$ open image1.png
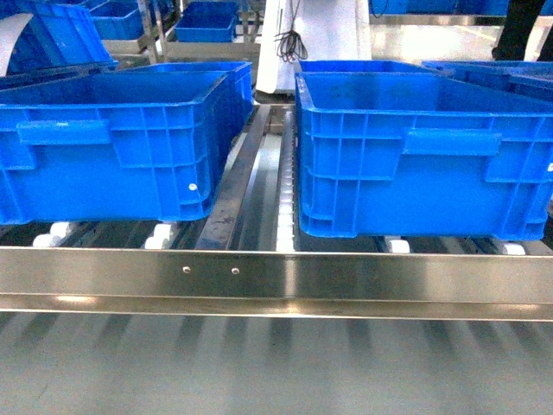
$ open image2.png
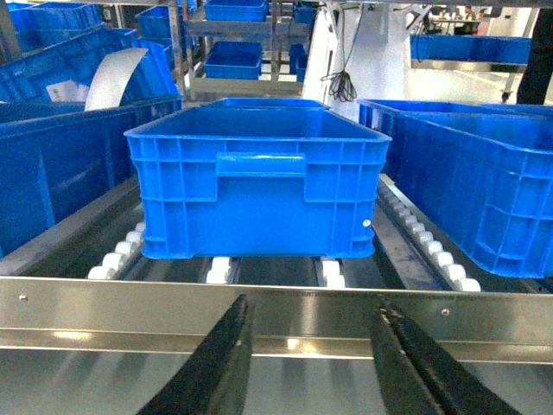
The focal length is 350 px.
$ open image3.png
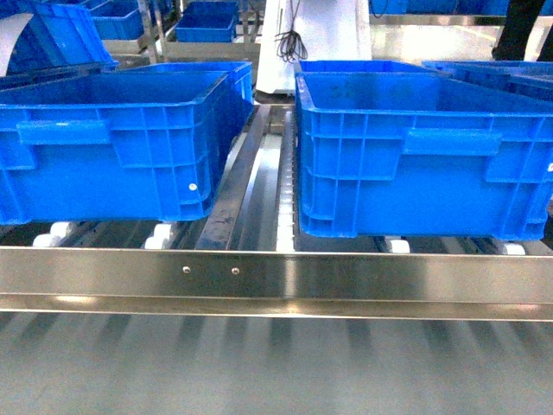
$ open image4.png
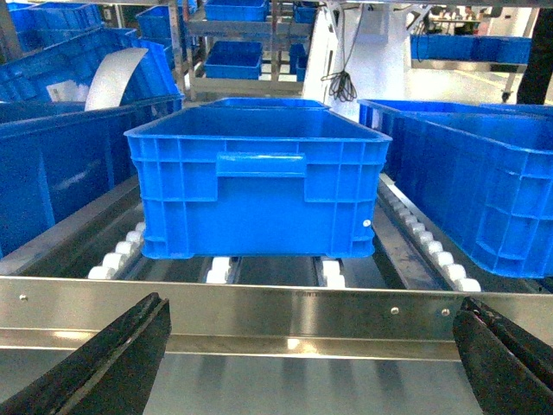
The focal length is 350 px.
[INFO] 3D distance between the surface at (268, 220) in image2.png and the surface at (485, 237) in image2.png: 28.8 centimetres
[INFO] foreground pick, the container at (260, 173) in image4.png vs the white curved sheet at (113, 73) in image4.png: The container
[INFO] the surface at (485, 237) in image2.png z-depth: 45.8 centimetres
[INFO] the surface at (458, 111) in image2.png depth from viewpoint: 109.7 centimetres
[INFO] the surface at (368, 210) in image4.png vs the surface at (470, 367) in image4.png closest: The surface at (470, 367) in image4.png
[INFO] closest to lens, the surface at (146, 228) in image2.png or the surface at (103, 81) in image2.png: The surface at (146, 228) in image2.png
